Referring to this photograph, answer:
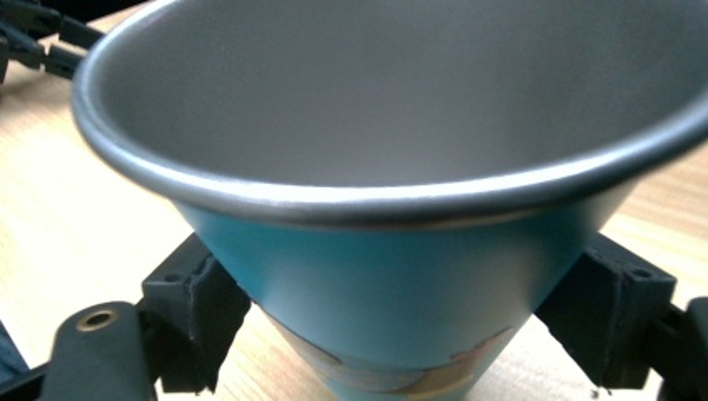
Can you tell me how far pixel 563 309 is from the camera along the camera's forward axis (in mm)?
79

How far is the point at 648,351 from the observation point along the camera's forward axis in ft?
0.219

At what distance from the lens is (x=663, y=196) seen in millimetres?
175

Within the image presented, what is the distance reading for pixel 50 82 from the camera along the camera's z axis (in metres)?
0.335

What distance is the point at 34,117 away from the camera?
0.951ft

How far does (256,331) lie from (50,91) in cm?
32.8

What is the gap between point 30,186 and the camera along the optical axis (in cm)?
22.6

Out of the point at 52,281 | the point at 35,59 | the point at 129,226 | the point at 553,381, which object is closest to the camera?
the point at 553,381

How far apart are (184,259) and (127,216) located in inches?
6.15

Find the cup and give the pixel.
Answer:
(393, 293)

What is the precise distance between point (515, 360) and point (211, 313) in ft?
0.358

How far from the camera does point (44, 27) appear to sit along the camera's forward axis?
331 mm

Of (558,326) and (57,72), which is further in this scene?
(57,72)

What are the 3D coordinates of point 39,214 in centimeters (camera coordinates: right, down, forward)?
(-18.1, 0.8, 20.7)

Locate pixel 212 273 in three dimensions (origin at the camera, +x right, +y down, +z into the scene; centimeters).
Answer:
(-2.8, 1.5, 7.2)

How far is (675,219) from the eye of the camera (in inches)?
6.50

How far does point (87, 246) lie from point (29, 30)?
260 millimetres

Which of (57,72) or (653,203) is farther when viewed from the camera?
(57,72)
